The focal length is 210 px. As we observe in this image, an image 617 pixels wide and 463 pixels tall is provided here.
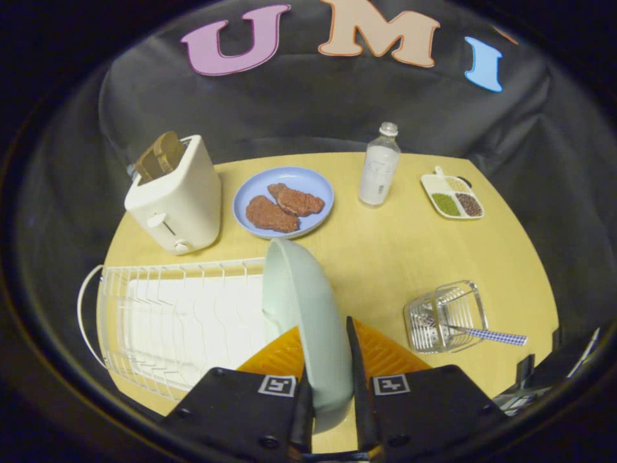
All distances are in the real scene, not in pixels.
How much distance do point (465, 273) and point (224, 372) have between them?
0.419 metres

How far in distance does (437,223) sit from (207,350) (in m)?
0.520

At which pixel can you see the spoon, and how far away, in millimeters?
[485,334], 149 millimeters

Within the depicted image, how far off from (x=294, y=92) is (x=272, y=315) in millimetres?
629

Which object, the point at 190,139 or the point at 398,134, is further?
the point at 398,134

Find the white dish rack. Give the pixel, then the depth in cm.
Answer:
(170, 315), 28.4 cm

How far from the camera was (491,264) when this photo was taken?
12.51 inches

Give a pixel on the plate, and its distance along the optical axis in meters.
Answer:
[305,301], 0.098 meters

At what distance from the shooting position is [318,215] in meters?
0.400

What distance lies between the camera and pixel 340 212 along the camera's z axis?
42.5 cm

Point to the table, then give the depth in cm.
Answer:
(395,251), 35.8 cm

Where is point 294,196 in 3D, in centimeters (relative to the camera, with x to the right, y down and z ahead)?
(-2.9, -8.2, 42.7)

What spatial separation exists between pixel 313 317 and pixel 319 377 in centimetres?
3.4

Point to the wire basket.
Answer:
(447, 315)

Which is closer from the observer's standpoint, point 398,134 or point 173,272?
point 173,272

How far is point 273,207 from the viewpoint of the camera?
0.411 metres

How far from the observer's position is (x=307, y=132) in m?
0.618

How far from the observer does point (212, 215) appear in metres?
0.358

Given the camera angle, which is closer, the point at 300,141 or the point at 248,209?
the point at 248,209

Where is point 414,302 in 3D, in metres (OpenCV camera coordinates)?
(0.149, 0.116, 0.255)

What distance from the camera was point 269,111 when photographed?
0.538 m

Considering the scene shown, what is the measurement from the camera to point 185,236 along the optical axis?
0.315 meters
